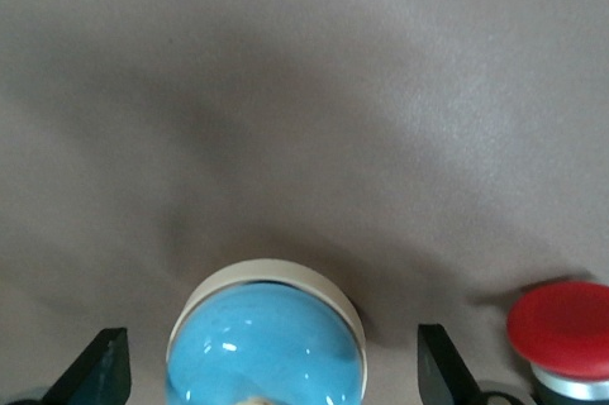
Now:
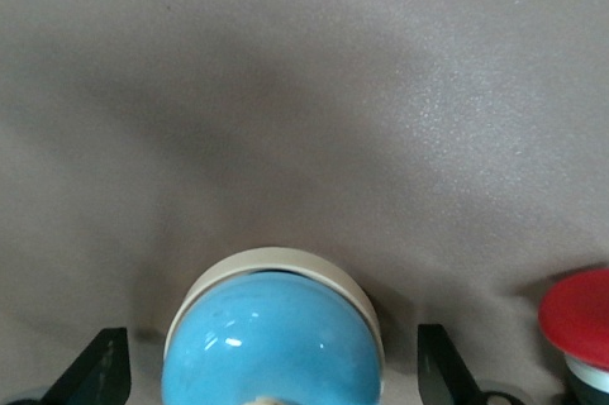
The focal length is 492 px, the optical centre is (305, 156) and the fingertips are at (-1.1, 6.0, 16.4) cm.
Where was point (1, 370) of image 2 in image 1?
[18, 367]
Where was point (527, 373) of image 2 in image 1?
[499, 376]
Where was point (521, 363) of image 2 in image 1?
[493, 367]
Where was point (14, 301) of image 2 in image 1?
[30, 297]
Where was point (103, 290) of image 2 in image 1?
[113, 283]
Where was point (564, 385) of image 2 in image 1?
[532, 388]
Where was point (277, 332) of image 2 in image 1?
[268, 339]
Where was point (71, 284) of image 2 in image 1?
[83, 278]
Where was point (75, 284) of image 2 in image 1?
[86, 278]
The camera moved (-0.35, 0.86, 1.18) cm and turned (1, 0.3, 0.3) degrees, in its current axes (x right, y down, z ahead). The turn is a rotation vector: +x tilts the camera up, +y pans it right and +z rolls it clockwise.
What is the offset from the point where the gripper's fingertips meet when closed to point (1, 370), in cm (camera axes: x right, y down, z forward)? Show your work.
Same point in image 1: (18, 367)
Lens distortion: small
With the camera's turn undone = (18, 367) rotated by (-1, -0.3, -0.3) degrees = (13, 379)
Shift in x = 13 − 1 = 12 px
Pixels from centre = 13 − 305 = -292 px
Depth = (focal length × move right − pixels from centre × move ahead) / shift = (492 × (-0.35) − (-292) × 1.18) / 12 = (-172.2 − (-344.56)) / 12 = 172.36 / 12 = 14.4 cm
Right of the camera ≈ -9.0 cm
Down from the camera ≈ 6.4 cm
From the fingertips = (right, down, depth) − fingertips = (-9.0, 6.4, 14.4) − (-1.1, 6.0, 16.4) = (-7.9, 0.4, -2.0) cm
Would the fingertips close on that exact spot? no
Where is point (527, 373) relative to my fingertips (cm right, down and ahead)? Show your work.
Same point in image 1: (499, 376)
Lens distortion: small
With the camera's turn undone = (499, 376) rotated by (-1, -0.3, -0.3) degrees = (499, 385)
Shift in x = 499 − 527 = -28 px
Pixels from centre = 499 − 305 = 194 px
Depth = (focal length × move right − pixels from centre × move ahead) / shift = (492 × (-0.35) − 194 × 1.18) / (-28) = (-172.2 − 228.92) / (-28) = -401.12 / (-28) = 14.3 cm
Right of the camera = (x − centre x) × depth / focal length = (527 − 305) × 14.3 / 492 = 6.5 cm
Down from the camera = (y − centre y) × depth / focal length = (373 − 156) × 14.3 / 492 = 6.3 cm
From the fingertips = (right, down, depth) − fingertips = (6.5, 6.3, 14.3) − (-1.1, 6.0, 16.4) = (7.6, 0.3, -2.1) cm
Would the fingertips close on that exact spot? no
